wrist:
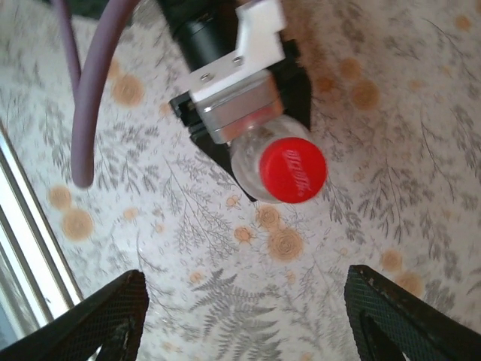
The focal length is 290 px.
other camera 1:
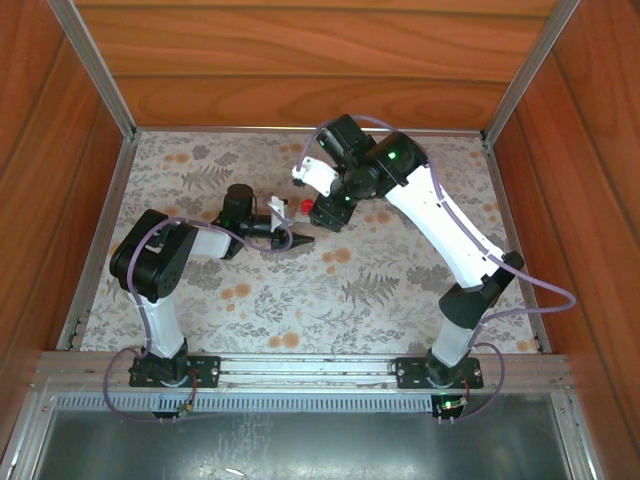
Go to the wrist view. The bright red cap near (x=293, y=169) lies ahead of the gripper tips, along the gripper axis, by 4cm.
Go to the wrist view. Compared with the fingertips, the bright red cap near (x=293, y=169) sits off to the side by 2cm to the right.
